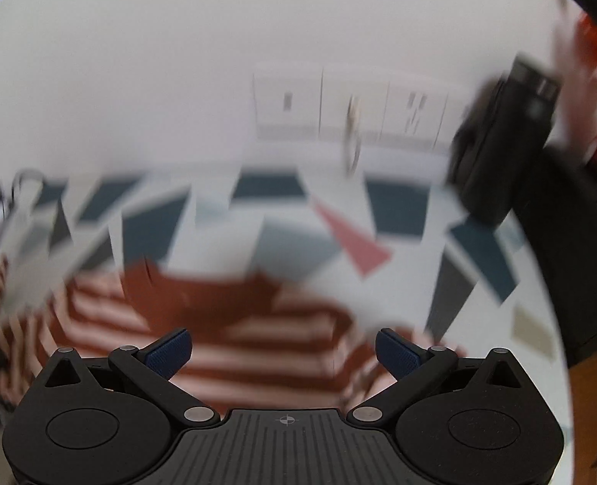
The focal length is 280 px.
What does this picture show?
A black two-fingered gripper with blue pads is above a striped garment lying on a surface with a geometric pattern, next to a white wall with outlets.

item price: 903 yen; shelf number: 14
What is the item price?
The item price is 903 yen.

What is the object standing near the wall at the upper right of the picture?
It is a dark, cylindrical bottle or flask.

what is distance of the surface at <370, 332> to the camera
I need it in centimetres. Answer in a sentence.
The surface at <370, 332> sits about 26.4 centimetres away.

